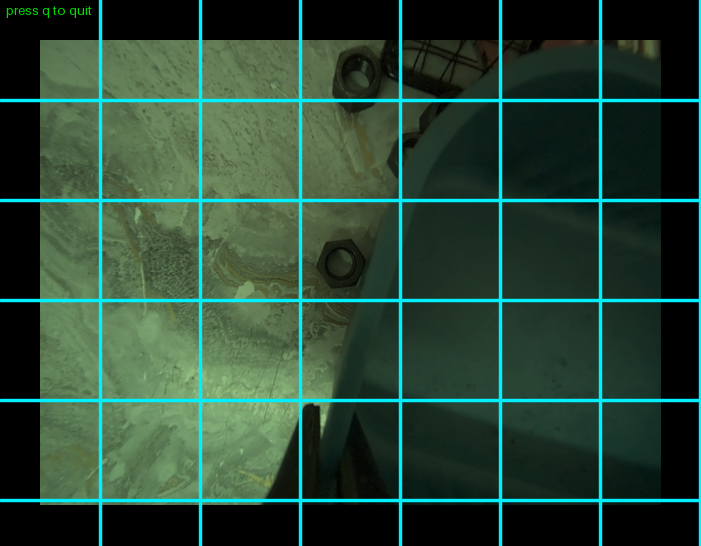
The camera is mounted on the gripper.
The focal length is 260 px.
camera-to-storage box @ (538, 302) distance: 141 mm
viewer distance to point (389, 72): 125 mm
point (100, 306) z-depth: 120 mm
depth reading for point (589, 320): 147 mm
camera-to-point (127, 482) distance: 128 mm
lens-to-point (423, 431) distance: 137 mm
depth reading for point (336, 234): 132 mm
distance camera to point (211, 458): 132 mm
